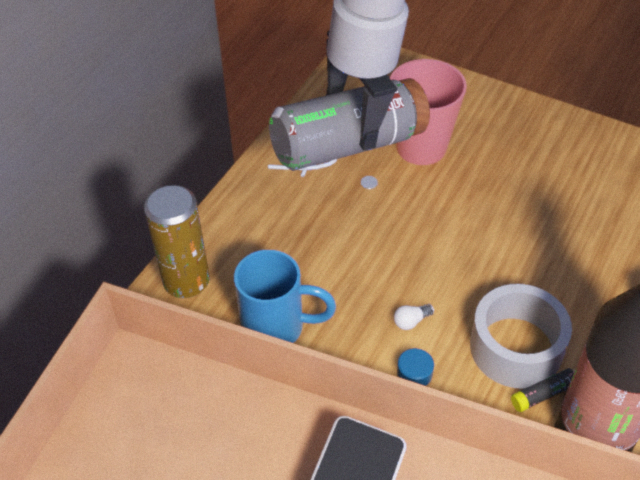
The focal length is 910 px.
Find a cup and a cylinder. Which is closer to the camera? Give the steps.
Cup: at (442, 121), depth ≈ 106.9 cm
Cylinder: at (416, 366), depth ≈ 92.7 cm
Comparison: 92.7 < 106.9
Closer to the camera: cylinder
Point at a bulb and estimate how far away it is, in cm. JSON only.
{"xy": [412, 315], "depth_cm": 96.4}
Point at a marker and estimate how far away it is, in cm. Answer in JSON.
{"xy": [542, 390], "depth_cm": 91.1}
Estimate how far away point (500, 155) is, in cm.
114.6
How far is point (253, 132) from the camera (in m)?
2.436
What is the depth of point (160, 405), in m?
0.923
